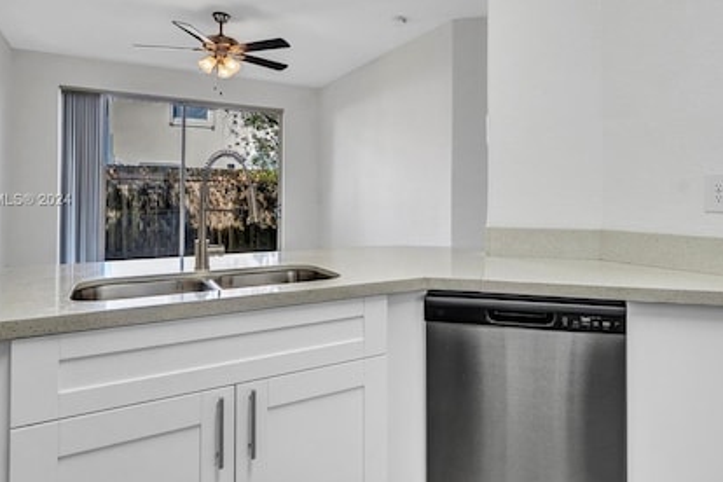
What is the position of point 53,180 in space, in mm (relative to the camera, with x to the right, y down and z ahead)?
(-3055, -624, 5444)

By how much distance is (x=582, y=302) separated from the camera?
1405 mm

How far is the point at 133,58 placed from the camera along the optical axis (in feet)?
17.8

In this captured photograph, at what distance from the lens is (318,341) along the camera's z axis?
144cm

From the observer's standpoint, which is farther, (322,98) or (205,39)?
(322,98)

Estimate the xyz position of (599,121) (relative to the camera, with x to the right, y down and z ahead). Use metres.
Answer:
(0.96, -0.48, 1.96)

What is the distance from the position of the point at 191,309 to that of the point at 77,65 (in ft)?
17.1

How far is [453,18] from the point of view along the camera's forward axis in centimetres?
394

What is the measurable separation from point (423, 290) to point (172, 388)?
2.40 feet

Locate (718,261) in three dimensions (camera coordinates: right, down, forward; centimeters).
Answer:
(111, 6, 151)

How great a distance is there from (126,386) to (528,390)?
1.04 metres

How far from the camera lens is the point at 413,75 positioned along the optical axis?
4.55 m

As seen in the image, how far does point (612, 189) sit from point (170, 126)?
5321 mm

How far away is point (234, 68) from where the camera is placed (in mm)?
4031

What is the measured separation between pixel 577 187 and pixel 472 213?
6.63 ft

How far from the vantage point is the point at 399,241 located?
4.83 metres

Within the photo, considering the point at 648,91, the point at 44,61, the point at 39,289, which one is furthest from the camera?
the point at 44,61

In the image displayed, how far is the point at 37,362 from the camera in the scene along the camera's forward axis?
1115 mm

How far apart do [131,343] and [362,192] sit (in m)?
4.36

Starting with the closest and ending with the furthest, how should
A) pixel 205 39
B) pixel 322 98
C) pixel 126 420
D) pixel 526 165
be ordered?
1. pixel 126 420
2. pixel 526 165
3. pixel 205 39
4. pixel 322 98

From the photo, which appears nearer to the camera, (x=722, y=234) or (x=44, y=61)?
(x=722, y=234)

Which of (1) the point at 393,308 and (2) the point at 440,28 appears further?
(2) the point at 440,28

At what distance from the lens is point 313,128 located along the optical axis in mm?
6503
